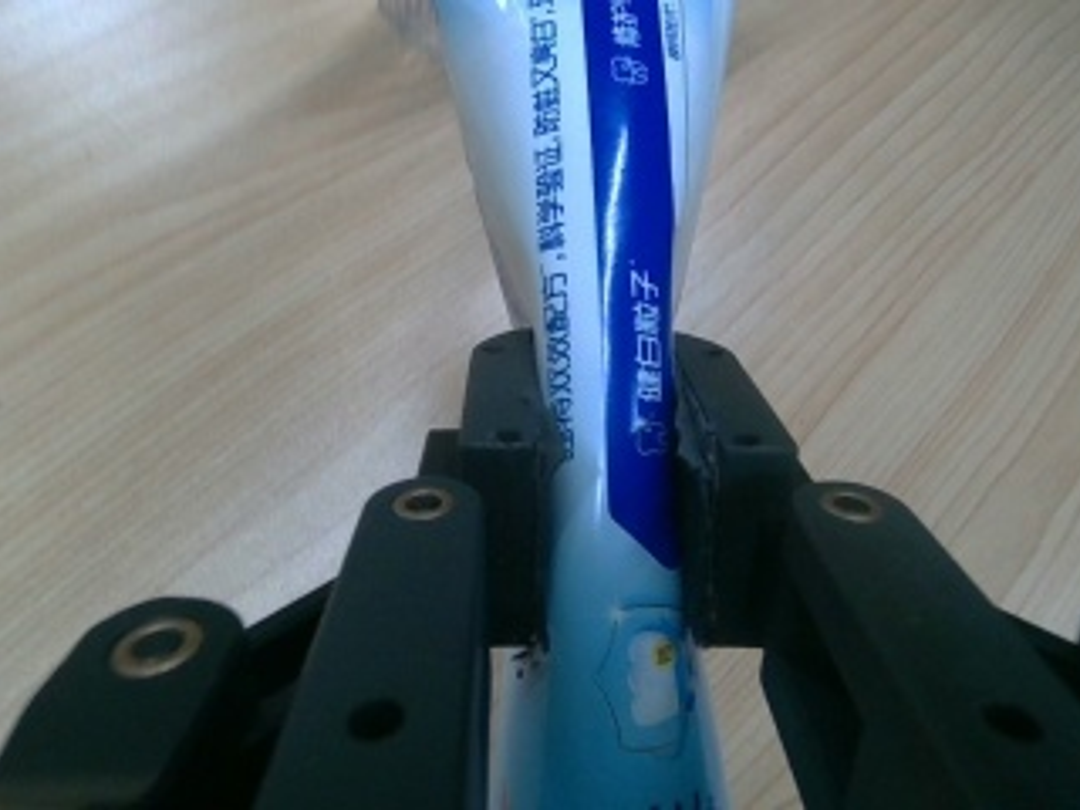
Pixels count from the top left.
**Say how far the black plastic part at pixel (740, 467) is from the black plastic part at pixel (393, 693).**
about 5.0 centimeters

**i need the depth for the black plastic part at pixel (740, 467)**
about 9.0 centimeters

